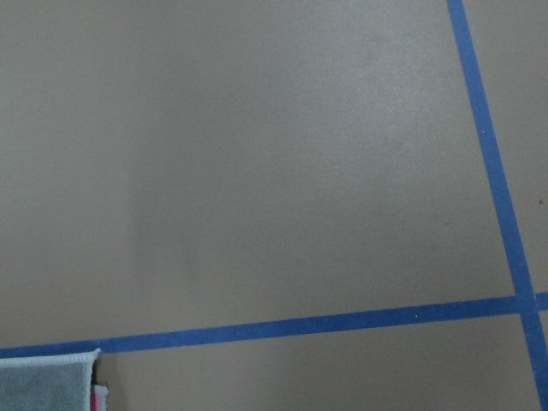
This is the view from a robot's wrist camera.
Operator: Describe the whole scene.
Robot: The view looks down on a mostly empty, greyish-tan surface crossed by two blue lines that meet at the lower right. At the bottom left corner, part of a grey cloth item with a pale stitched edge is visible, with a bit of pink beside it. The lighting is rather dim.
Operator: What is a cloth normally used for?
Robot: A cloth is normally used for wiping or drying things.
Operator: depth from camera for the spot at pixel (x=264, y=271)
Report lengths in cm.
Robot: 26.1 cm
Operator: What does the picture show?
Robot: A plain greyish-tan surface marked with blue lines, with a folded grey cloth partly in view at the lower left.
